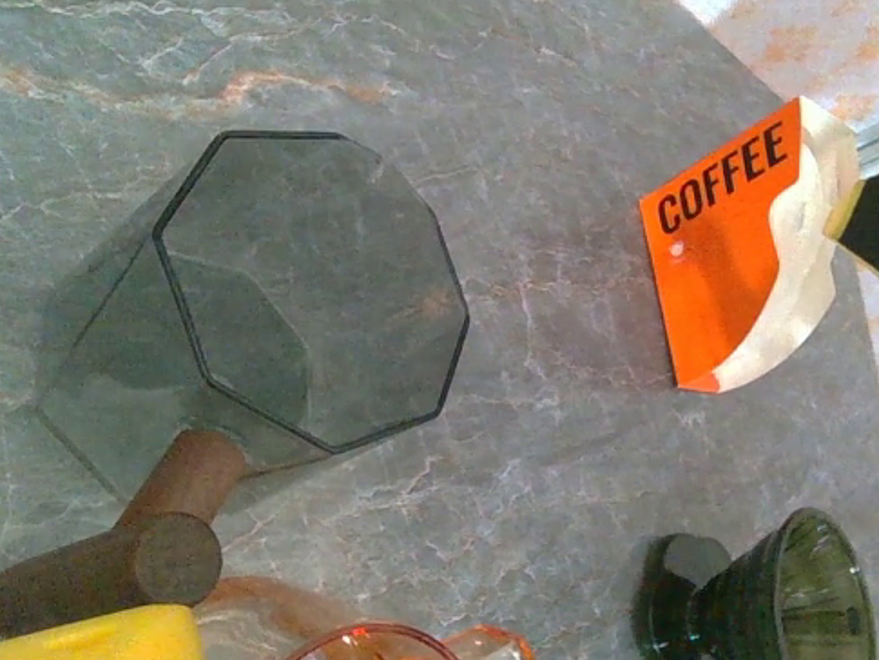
Suppose a hand presses on the camera-view left side of the grey dripper and shoves it sideways; will the grey dripper go toward the gripper or away from the gripper? away from the gripper
If you push the orange filter pack toward the centre of the photo, on which side of it are you, left or right? right
If the arm jogs its gripper a bit to the right in the camera image, does that move it toward or away from the orange filter pack? toward
Of the two upright gridlines in a rule-of-thirds overlay, which one, right or left, is more distant from the grey dripper? left
